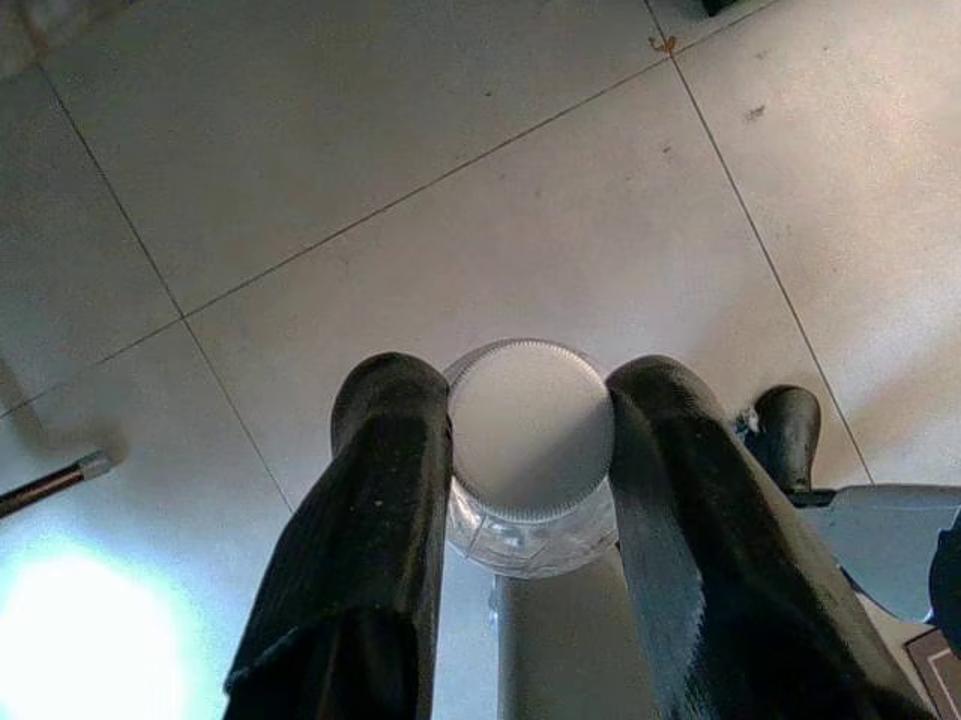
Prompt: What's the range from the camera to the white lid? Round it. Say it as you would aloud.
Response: ten centimetres

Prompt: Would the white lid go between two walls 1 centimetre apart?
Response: no

